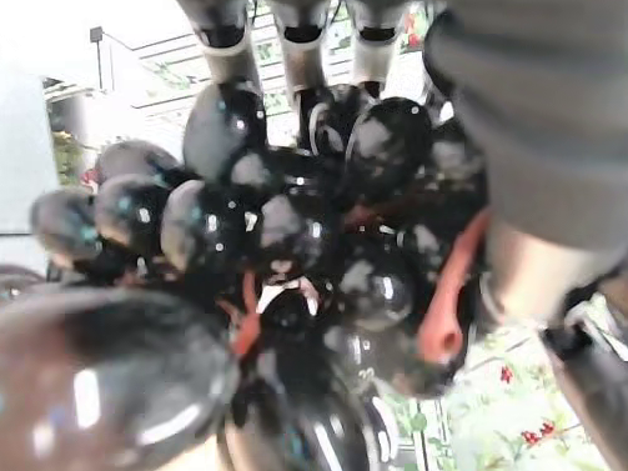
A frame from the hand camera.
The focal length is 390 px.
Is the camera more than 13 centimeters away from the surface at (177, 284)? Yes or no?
No

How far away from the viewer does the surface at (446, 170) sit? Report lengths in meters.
Roughly 0.080 meters

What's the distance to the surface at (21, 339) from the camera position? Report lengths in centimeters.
Roughly 7.4 centimeters

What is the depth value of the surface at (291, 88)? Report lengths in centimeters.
Roughly 13.1 centimeters

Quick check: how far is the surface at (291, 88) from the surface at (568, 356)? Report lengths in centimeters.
Roughly 11.7 centimeters

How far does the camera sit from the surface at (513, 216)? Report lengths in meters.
Roughly 0.053 meters

